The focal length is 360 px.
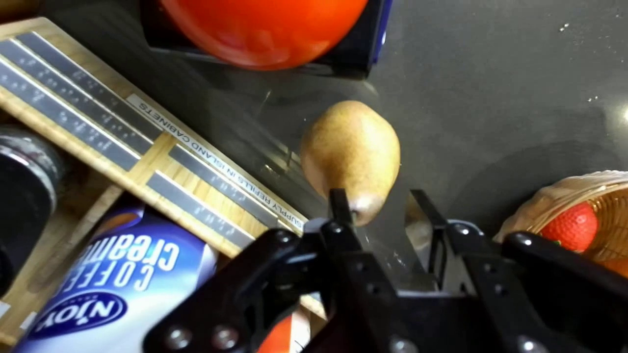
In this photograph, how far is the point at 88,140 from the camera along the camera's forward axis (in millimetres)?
192

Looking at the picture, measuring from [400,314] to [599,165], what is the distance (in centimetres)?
28.7

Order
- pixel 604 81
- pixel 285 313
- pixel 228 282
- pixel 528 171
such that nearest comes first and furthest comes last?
pixel 228 282 < pixel 285 313 < pixel 604 81 < pixel 528 171

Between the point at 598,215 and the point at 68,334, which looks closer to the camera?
the point at 68,334

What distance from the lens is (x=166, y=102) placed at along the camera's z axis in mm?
263

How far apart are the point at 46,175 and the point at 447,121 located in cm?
24.7

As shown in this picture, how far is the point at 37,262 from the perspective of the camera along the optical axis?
26.1 centimetres

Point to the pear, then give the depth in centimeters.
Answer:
(354, 147), 18.9 centimeters

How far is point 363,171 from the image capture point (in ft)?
0.60

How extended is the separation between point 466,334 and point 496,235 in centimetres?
26.3

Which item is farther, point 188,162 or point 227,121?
point 227,121

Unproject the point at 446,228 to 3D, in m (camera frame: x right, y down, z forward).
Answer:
(0.047, 0.019, 0.129)

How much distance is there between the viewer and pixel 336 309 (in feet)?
0.33

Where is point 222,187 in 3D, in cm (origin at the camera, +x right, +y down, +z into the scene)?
(-6.5, 0.7, 25.2)

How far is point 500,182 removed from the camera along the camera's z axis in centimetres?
29.0

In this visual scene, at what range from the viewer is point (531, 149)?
0.27 meters

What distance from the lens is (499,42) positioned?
9.18 inches
